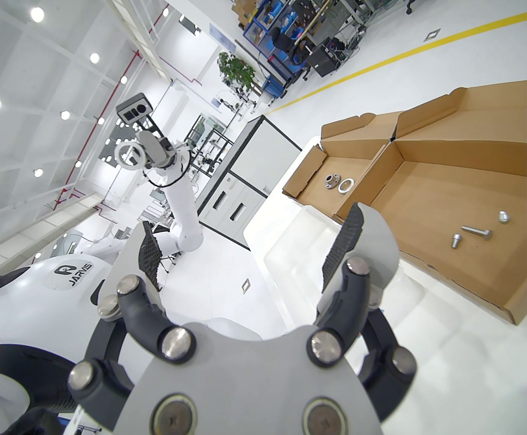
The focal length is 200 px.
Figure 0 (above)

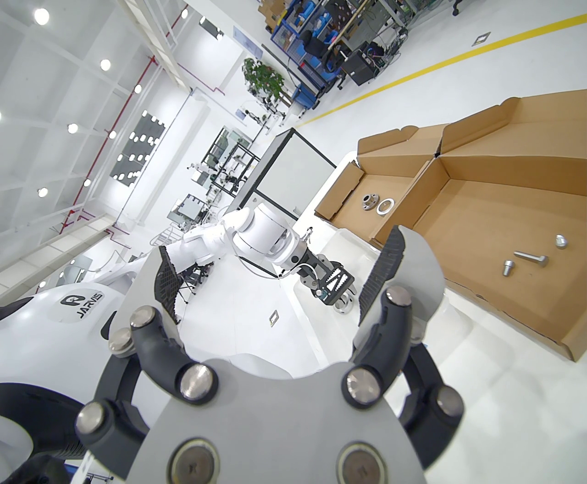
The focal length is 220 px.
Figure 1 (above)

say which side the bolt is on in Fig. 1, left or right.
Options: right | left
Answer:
right
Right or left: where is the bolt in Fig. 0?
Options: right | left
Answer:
left
